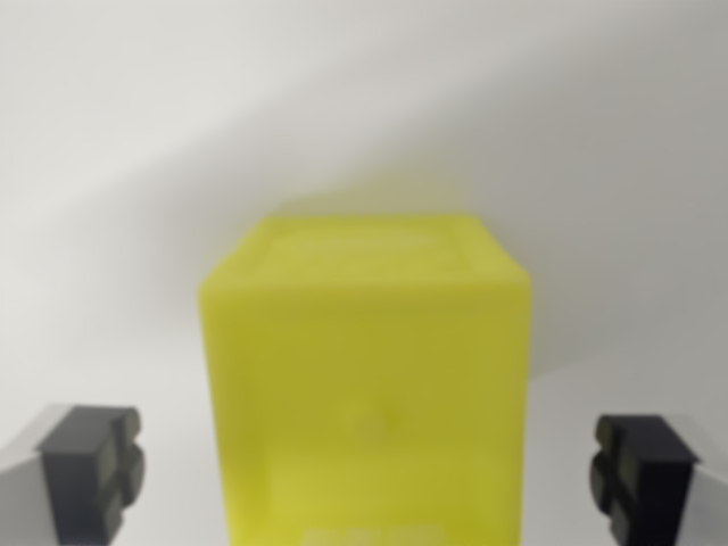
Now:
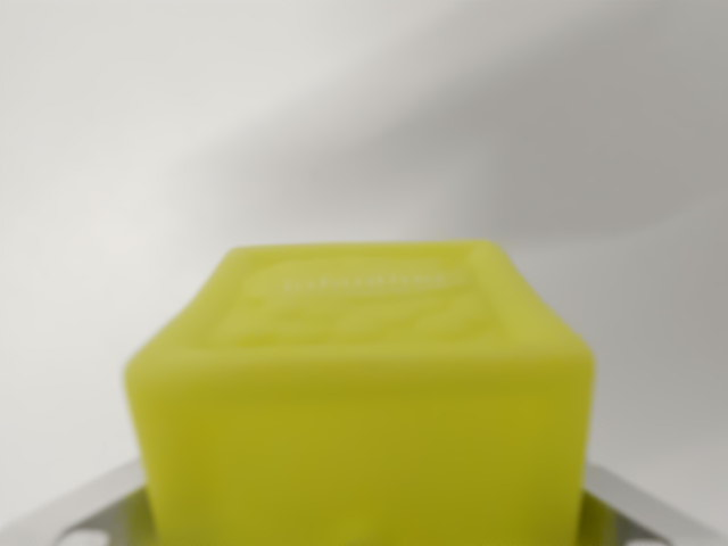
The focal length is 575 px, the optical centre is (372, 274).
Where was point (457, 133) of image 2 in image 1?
[495, 144]
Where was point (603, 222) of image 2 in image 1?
[704, 272]
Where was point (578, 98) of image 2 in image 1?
[676, 92]
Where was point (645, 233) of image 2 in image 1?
out of view
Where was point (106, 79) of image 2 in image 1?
out of view
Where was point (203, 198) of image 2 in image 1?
[120, 238]
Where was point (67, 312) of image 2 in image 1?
out of view
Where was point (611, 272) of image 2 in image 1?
[711, 342]
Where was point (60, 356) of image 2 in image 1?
out of view
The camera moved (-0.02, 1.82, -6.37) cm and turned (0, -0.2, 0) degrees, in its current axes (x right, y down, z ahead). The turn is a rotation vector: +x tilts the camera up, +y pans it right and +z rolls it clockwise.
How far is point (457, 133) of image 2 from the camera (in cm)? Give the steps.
In image 1: (495, 144)
Lens distortion: small
With the camera's turn undone = (495, 144) rotated by (0, 0.2, 0) degrees = (497, 144)
Parallax in x = 497 - 457 = 40 px
Pixels from centre = 497 - 372 = 125 px
Depth = (focal length * move right - pixels from centre * move ahead) / parallax = (575 * (-0.02) - 125 * (-6.37)) / 40 = (-11.5 - (-796.25)) / 40 = 784.75 / 40 = 19.6 cm
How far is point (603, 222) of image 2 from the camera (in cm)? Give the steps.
In image 1: (704, 272)
Lens distortion: small
With the camera's turn undone = (704, 272) rotated by (0, 0.2, 0) degrees = (707, 272)
Parallax in x = 707 - 603 = 104 px
Pixels from centre = 707 - 372 = 335 px
Depth = (focal length * move right - pixels from centre * move ahead) / parallax = (575 * (-0.02) - 335 * (-6.37)) / 104 = (-11.5 - (-2133.95)) / 104 = 2122.45 / 104 = 20.4 cm
